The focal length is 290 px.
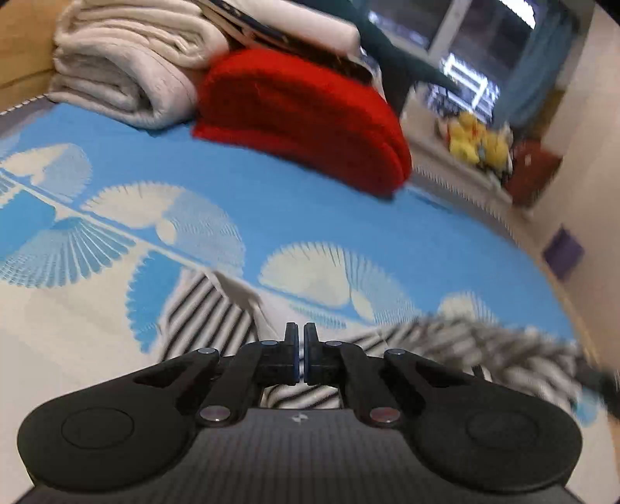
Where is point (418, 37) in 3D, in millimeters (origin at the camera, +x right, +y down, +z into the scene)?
(810, -1540, 1449)

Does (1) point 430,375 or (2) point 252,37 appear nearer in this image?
(1) point 430,375

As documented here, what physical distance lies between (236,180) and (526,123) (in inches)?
75.68

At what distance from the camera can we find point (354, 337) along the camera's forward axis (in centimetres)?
36.3

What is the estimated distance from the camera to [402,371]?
0.079 meters

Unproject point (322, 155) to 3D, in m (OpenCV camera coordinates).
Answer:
(0.053, -0.257, 0.685)

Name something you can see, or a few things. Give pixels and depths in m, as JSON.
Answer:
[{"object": "blue patterned bedspread", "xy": [348, 217], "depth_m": 0.600}, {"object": "striped garment", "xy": [209, 314], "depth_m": 0.301}, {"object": "red folded knit", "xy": [306, 120], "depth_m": 0.612}]

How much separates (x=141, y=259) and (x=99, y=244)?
0.067 m

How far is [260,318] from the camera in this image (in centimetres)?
32.1

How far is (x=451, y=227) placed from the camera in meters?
0.812

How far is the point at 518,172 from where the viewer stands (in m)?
1.186

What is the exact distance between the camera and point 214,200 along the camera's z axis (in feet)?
1.572

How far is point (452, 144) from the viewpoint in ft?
3.786

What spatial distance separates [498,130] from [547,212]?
2.073ft

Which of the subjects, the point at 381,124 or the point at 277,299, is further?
the point at 381,124

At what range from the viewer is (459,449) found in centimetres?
4.3

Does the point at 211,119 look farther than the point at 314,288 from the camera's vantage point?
Yes

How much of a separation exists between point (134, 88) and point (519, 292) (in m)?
1.214
